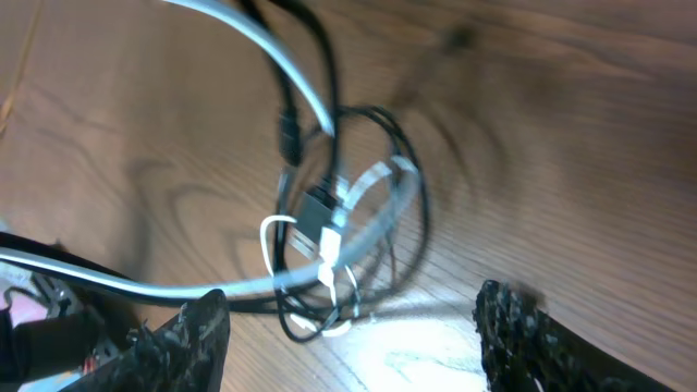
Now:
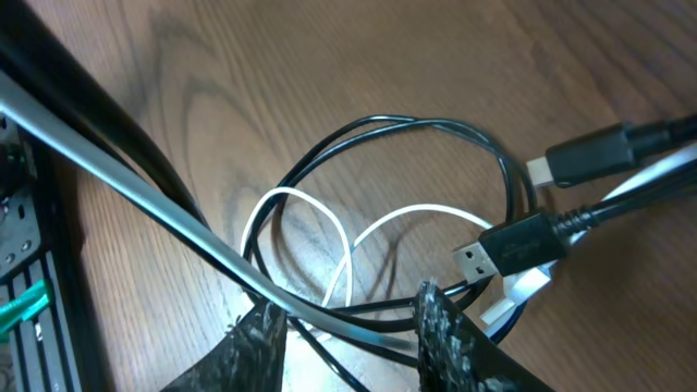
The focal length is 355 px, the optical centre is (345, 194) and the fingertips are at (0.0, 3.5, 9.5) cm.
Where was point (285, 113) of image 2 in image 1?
[236, 173]
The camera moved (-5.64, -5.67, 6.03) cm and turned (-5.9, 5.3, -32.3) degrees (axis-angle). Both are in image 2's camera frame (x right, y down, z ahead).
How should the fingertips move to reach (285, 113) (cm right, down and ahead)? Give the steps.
Match in image 1: (236, 173)
Lens distortion: small
With the camera's turn undone = (236, 173) rotated by (5.9, -5.3, 32.3) degrees = (238, 69)
Shift in x = 238 − 285 = -47 px
Pixels from centre = 238 − 345 = -107 px
Depth = (focal length × move right − pixels from centre × move ahead) / shift = (355 × (-5.64) − (-107) × 6.03) / (-47) = (-2002.2 − (-645.21)) / (-47) = -1356.99 / (-47) = 28.9 cm
Right of the camera = (x − centre x) × depth / focal length = (285 − 345) × 28.9 / 355 = -4.9 cm
Down from the camera = (y − centre y) × depth / focal length = (113 − 194) × 28.9 / 355 = -6.6 cm
Offset = (right, down, depth) − fingertips = (-4.9, -6.6, 28.9) − (0.0, 3.5, 9.5) = (-4.9, -10.1, 19.4) cm
Would the fingertips close on that exact spot? no
